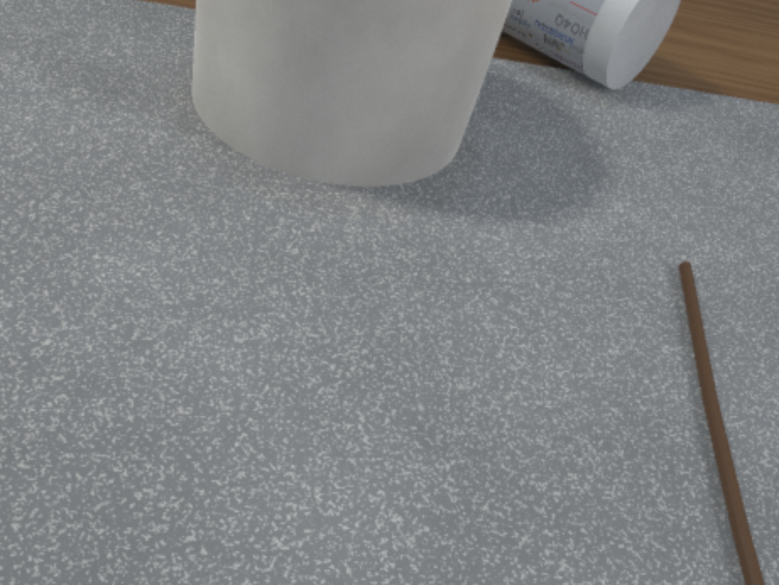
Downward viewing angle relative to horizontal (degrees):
38
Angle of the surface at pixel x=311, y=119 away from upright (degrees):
2
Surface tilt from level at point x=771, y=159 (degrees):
0
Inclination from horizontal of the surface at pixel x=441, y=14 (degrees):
89
